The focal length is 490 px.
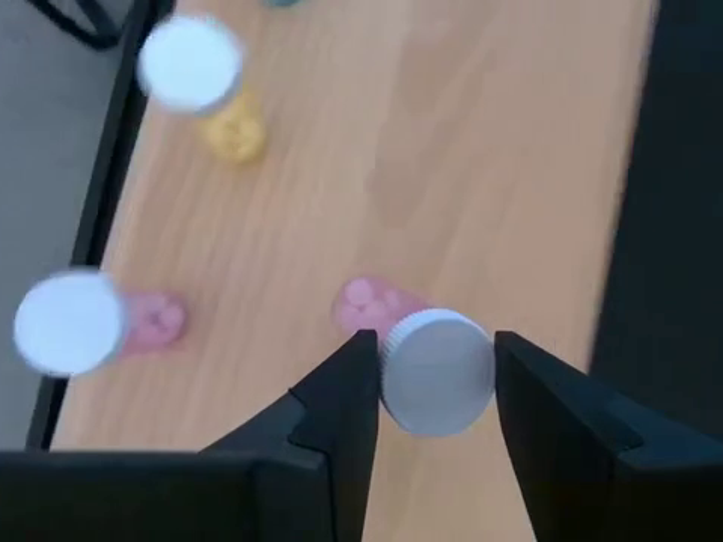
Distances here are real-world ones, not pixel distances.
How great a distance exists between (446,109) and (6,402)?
3.771 feet

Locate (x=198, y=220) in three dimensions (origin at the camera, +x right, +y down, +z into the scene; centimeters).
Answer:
(-6.3, -2.0, 19.4)

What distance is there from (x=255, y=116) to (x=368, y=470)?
0.147m

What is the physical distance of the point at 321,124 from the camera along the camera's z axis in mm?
199

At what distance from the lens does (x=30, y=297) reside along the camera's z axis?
0.424 ft

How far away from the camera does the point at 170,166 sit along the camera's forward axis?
0.638 ft

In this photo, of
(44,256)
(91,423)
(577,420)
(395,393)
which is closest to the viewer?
(577,420)

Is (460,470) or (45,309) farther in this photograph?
(460,470)

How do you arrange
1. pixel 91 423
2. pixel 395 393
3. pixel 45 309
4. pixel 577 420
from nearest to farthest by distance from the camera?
pixel 577 420
pixel 395 393
pixel 45 309
pixel 91 423

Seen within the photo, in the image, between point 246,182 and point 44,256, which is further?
point 44,256

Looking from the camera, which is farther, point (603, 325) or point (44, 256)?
point (44, 256)

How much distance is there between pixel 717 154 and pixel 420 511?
7.85 inches

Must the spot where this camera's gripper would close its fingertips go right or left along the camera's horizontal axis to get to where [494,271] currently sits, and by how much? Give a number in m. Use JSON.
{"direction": "right", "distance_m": 0.038}

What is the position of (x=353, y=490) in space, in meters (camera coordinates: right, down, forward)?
(-0.001, 0.035, 0.077)

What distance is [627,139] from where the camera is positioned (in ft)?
0.672

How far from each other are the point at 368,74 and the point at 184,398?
0.484ft

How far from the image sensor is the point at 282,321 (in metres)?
0.191

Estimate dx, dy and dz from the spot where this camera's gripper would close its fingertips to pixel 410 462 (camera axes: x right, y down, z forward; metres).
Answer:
(0.002, 0.054, 0.079)

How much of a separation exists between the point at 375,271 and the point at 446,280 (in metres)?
0.029

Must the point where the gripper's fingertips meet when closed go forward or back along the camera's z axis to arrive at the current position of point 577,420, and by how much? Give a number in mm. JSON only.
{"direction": "back", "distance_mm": 44}

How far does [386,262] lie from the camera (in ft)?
0.641

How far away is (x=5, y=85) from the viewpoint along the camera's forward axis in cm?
105.2

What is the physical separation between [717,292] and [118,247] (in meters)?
0.247

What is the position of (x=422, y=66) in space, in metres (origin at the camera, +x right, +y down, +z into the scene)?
(0.026, -0.086, 0.204)

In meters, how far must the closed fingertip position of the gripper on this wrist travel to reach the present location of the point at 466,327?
0.013

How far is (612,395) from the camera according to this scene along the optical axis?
72mm

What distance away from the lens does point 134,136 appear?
0.209 meters
